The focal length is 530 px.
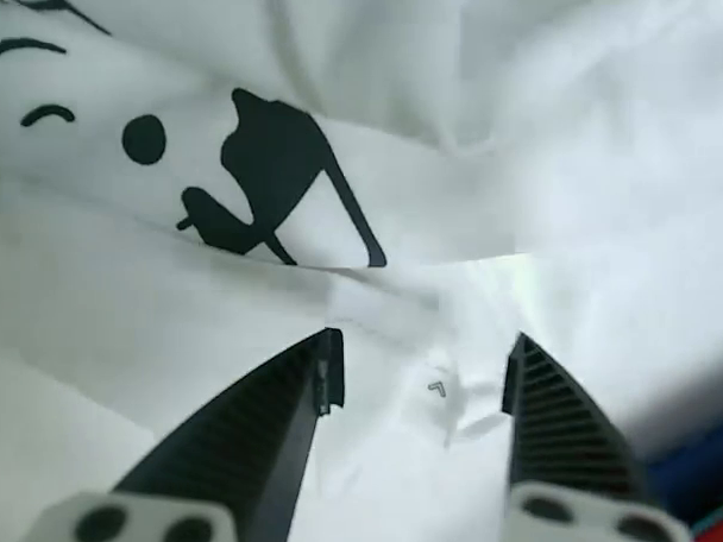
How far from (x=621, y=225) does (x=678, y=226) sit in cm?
1.6

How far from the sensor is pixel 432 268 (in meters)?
0.160

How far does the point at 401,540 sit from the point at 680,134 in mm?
166

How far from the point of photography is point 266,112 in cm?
14.6

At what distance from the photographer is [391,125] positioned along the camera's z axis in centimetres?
14.6

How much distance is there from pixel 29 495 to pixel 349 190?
0.549ft

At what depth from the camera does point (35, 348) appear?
0.576 feet

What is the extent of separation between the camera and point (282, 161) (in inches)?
5.93

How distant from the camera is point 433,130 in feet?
0.474

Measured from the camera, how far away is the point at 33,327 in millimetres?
173

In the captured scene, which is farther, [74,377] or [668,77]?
[74,377]

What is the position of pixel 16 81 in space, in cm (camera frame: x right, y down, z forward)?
(-9.1, -5.0, 14.4)

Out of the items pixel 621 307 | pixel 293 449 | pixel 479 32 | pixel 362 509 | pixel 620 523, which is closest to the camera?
pixel 620 523

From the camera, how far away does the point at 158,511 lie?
74 millimetres

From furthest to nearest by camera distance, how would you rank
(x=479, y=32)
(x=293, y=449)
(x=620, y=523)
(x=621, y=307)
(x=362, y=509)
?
(x=362, y=509) > (x=621, y=307) > (x=479, y=32) > (x=293, y=449) > (x=620, y=523)

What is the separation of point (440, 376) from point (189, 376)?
82 millimetres

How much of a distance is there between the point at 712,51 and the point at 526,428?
109 mm

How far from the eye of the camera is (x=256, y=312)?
0.167 metres

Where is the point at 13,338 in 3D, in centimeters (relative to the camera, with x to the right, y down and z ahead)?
(-11.1, 2.1, 17.4)

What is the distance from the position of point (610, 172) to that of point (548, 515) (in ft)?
0.340

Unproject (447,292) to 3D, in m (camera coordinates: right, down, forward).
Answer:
(0.026, 0.007, 0.163)

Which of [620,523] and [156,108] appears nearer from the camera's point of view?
[620,523]
